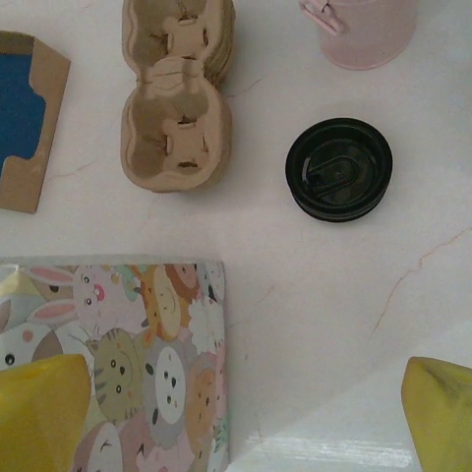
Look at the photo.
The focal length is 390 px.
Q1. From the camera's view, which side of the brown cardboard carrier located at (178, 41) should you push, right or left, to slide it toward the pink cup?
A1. left

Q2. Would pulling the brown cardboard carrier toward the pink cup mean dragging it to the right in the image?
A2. yes

